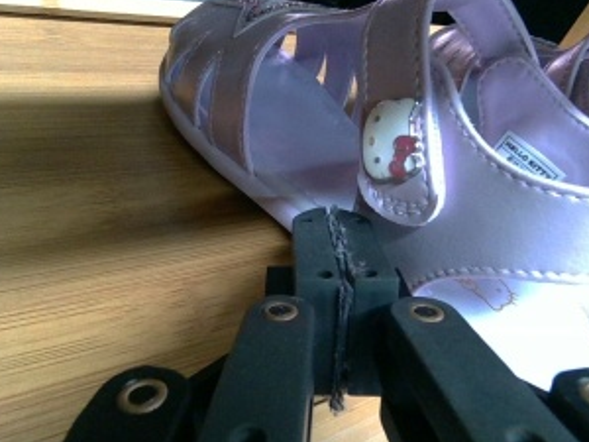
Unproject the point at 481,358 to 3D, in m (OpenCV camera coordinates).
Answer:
(0.027, 0.020, 0.061)

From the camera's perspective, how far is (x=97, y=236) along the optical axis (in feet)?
0.377

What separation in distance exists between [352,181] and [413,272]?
0.131 ft

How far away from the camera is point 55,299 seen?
0.326ft

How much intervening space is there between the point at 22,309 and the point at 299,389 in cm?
7.5

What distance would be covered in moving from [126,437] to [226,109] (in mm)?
87

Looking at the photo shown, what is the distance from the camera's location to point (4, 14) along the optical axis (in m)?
0.176

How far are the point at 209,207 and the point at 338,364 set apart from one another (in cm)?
7.2

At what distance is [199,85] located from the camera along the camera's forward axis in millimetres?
126

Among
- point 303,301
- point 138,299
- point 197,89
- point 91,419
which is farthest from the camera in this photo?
point 197,89

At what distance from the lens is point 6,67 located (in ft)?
0.504

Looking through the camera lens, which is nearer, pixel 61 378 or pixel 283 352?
pixel 283 352

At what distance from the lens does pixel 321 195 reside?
0.399 ft

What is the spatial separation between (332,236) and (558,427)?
2.10 inches

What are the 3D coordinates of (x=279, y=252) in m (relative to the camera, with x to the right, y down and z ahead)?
(-0.004, 0.009, 0.121)

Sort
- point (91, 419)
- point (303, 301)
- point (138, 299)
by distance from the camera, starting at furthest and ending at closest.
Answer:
point (138, 299) > point (303, 301) > point (91, 419)

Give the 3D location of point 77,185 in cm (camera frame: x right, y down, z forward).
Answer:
(-6.4, -1.0, 12.5)

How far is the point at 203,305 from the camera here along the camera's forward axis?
108 mm

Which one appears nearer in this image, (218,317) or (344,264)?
(344,264)

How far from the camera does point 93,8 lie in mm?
192

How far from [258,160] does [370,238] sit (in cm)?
5.0

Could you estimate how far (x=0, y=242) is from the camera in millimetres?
106

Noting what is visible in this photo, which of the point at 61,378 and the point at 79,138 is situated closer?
the point at 61,378
